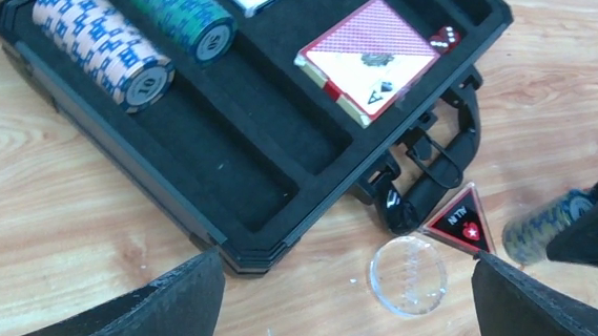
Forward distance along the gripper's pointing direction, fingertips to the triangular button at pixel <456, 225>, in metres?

0.132 m

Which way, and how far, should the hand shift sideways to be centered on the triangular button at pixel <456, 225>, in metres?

0.082 m to the right

